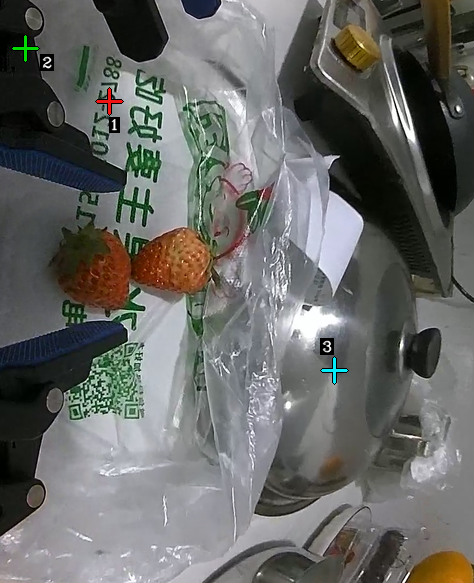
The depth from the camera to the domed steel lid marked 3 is 8.4 inches.
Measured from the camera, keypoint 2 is 2.0 inches away.
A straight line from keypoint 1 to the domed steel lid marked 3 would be 8.3 inches long.
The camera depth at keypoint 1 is 5.8 inches.
